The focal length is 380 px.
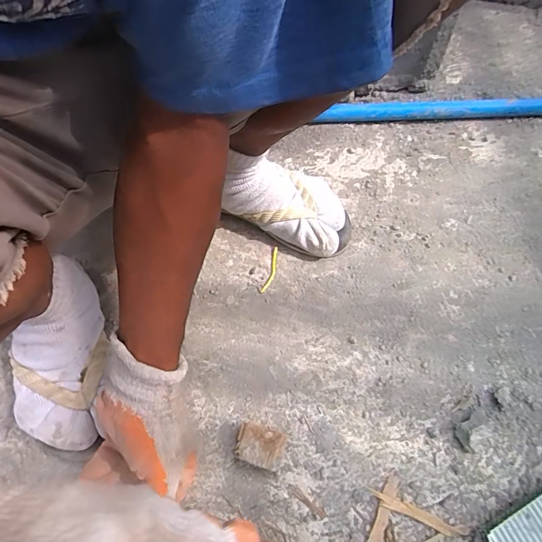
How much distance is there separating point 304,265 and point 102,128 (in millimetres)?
299

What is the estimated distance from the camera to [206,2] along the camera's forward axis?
17.1 cm

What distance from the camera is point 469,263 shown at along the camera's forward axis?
495mm

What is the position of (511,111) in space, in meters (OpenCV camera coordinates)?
(0.370, -0.245, 0.589)

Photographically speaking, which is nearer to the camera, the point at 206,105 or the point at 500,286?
the point at 206,105

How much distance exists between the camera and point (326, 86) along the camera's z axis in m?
0.226

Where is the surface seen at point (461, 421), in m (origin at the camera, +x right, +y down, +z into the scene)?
(0.200, 0.158, 0.402)

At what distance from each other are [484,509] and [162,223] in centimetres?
39.7

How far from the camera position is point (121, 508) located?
0.181 meters

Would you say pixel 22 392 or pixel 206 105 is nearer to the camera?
pixel 206 105

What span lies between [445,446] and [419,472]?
39 mm

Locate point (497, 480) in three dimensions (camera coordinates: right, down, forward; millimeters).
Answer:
(225, 208, 379)

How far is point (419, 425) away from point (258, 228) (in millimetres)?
310

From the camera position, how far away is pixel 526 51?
69.1 cm

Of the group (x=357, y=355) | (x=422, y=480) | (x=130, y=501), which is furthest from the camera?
(x=357, y=355)

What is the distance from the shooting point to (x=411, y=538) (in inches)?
14.10

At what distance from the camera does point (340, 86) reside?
22.0 cm

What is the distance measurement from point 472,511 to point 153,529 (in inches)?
12.93

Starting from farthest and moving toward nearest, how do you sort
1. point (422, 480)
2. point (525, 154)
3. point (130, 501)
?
point (525, 154), point (422, 480), point (130, 501)

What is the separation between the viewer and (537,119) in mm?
600

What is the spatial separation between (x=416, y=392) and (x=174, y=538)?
0.315m

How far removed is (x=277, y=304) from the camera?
1.572ft

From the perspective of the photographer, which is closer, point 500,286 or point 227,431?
point 227,431
